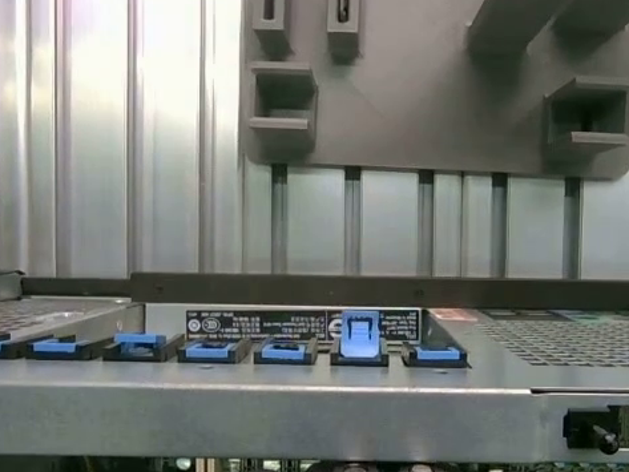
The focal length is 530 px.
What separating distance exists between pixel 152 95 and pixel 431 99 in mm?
150

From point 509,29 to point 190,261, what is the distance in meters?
0.200

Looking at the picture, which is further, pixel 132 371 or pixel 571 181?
pixel 571 181

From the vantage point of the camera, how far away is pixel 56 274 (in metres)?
0.290

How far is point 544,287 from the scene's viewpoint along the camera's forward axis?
0.259 meters

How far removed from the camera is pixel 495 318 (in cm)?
22.7

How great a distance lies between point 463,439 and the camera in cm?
11.2

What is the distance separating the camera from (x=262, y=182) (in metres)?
0.288

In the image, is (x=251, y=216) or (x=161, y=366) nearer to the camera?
(x=161, y=366)

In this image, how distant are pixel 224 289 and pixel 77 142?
113 mm

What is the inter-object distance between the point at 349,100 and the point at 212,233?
10.2cm

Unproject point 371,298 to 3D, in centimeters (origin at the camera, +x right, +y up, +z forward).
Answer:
(2.9, -3.2, 26.7)

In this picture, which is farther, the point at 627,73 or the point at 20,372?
the point at 627,73

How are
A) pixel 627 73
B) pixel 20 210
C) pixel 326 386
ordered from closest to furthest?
pixel 326 386, pixel 627 73, pixel 20 210

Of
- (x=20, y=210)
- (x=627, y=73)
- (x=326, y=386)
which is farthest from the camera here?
(x=20, y=210)

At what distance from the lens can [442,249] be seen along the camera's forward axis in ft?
0.921

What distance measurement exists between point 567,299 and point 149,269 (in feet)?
0.723

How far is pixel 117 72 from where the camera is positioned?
293mm

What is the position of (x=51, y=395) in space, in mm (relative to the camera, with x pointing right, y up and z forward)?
(-59, -36, 119)

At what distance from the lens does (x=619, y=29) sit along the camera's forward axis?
0.269 m

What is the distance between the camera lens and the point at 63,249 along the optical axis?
29.1cm

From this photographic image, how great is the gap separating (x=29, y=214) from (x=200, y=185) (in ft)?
0.304

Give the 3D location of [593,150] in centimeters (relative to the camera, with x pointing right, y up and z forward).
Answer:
(13.8, 4.2, 25.0)
